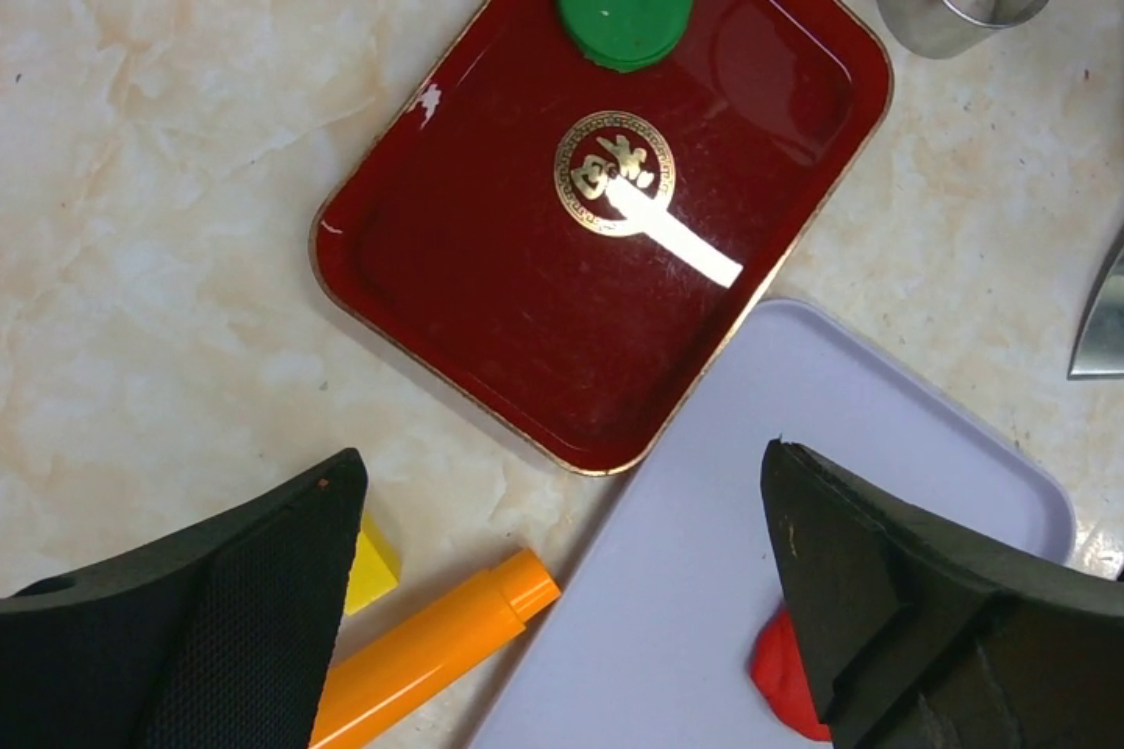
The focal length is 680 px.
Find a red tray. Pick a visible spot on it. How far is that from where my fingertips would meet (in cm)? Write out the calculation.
Where the fingertips would meet: pixel (573, 462), depth ≈ 14.9 cm
Red tray: pixel (573, 319), depth ≈ 30.4 cm
Ahead = object depth - fingertip depth = 30.4 - 14.9 = 15.5 cm
Right of the fingertips ≈ 0.0 cm
Down from the fingertips ≈ -4.4 cm
Distance = √(ahead² + right² + down²) = √(15.5² + 0.0² + (-4.4)²) = 16.1 cm
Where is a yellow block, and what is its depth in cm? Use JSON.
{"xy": [375, 570], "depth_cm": 27.0}
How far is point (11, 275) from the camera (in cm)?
26.6
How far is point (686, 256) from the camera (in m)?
0.311
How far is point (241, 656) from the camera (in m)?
0.089
